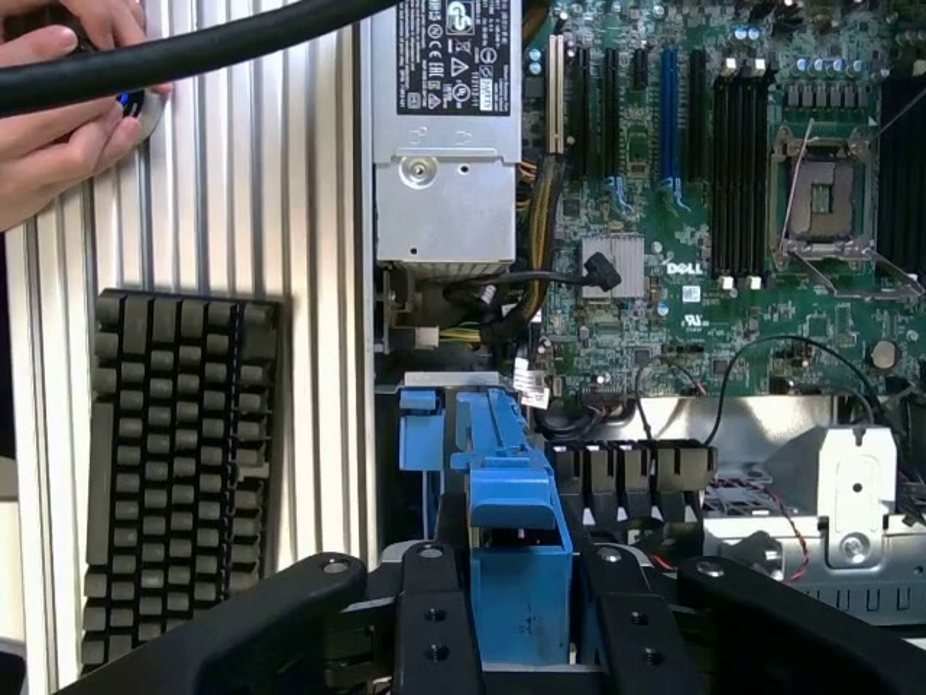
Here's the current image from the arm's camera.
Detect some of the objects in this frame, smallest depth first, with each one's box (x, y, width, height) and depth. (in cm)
- silver power supply: [372, 0, 150, 278], 25.3 cm
- blue plastic bracket: [399, 389, 47, 83], 27.2 cm
- black cable connector: [585, 252, 37, 40], 35.0 cm
- black keyboard: [81, 291, 200, 379], 39.1 cm
- black RAM slot: [570, 48, 22, 129], 39.6 cm
- black RAM slot: [600, 48, 21, 130], 39.8 cm
- black RAM slot: [684, 49, 24, 132], 39.9 cm
- green motherboard: [524, 0, 402, 395], 40.8 cm
- black RAM slot: [710, 77, 58, 201], 40.8 cm
- CPU socket: [768, 125, 157, 173], 41.3 cm

